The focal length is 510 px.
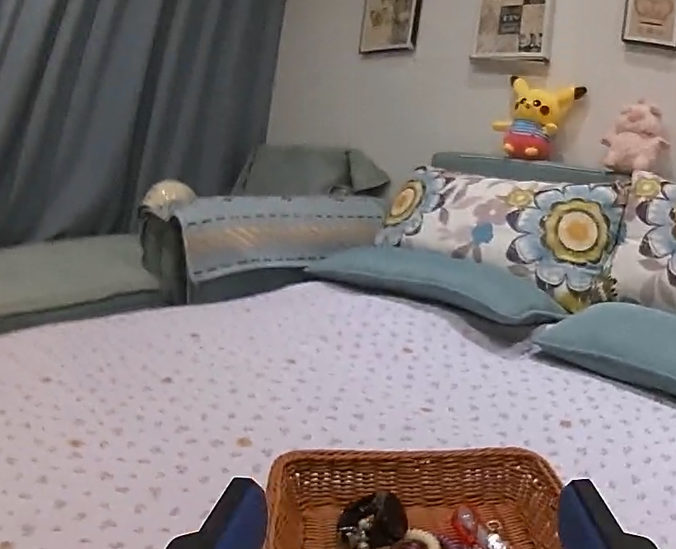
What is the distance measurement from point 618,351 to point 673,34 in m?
0.993

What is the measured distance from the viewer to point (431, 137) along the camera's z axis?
183.8 centimetres

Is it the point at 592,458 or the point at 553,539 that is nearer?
the point at 553,539

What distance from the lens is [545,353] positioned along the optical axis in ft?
3.091

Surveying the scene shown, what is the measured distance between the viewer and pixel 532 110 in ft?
4.599

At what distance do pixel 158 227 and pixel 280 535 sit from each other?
1.255m

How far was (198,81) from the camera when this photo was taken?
7.672 ft

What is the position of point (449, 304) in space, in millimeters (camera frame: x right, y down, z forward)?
(253, 68, 1141)

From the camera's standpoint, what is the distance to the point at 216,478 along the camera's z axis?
539mm

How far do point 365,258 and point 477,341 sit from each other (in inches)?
16.67

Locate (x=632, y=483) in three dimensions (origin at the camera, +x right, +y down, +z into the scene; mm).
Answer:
(380, 265, 537)

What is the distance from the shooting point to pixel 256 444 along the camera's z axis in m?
0.616

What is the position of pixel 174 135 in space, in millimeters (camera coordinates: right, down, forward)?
(-815, -696, 2357)

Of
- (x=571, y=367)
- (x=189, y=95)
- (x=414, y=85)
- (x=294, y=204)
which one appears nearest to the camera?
(x=571, y=367)

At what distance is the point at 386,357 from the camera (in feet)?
3.078

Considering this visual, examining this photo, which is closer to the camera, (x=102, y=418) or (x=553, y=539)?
(x=553, y=539)

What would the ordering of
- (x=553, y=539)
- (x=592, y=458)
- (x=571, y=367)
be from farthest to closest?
(x=571, y=367) > (x=592, y=458) > (x=553, y=539)

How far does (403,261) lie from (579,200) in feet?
1.535

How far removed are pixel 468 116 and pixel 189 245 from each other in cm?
105.9

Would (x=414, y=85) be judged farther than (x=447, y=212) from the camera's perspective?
Yes

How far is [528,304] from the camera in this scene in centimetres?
99.5

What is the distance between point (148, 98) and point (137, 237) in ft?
2.375

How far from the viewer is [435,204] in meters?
1.432
